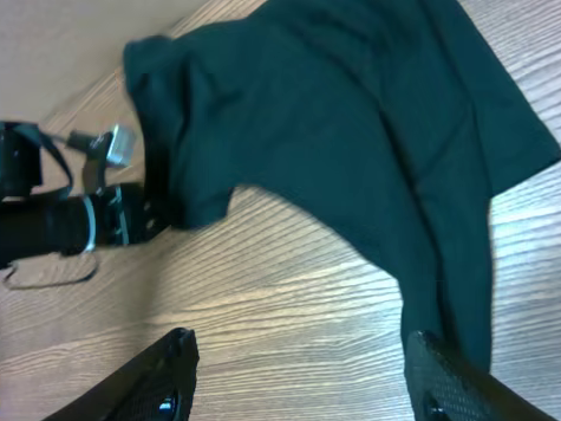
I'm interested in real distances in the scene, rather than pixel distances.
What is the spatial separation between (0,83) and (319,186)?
0.51 meters

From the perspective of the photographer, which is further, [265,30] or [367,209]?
[265,30]

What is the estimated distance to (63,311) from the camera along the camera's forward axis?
2.026 ft

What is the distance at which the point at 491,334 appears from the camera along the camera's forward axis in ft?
1.03

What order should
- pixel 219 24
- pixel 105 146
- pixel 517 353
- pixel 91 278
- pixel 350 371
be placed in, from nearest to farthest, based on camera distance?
pixel 517 353 → pixel 350 371 → pixel 105 146 → pixel 219 24 → pixel 91 278

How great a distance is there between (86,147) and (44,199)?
0.09 meters

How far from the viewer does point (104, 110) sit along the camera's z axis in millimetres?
600

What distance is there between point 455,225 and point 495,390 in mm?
298

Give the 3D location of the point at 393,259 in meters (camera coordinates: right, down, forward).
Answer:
(0.107, 0.046, 0.357)

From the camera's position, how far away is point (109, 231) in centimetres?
40.1

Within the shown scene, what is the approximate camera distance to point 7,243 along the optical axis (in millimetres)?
338

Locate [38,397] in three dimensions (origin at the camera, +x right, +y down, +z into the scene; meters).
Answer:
(-0.389, 0.302, 0.634)

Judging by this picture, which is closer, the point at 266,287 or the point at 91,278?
the point at 266,287

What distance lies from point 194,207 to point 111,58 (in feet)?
0.92

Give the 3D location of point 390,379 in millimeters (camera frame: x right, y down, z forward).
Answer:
(104, 158, 355)

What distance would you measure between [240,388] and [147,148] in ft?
1.00

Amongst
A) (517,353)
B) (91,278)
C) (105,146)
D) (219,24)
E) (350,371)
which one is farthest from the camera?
(91,278)

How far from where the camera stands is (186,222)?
49.0 centimetres

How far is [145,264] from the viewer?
0.53 meters

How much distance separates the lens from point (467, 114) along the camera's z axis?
33.3 centimetres

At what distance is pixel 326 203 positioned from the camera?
39.5cm

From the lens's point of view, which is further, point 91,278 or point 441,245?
point 91,278

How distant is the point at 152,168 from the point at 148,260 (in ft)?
0.43
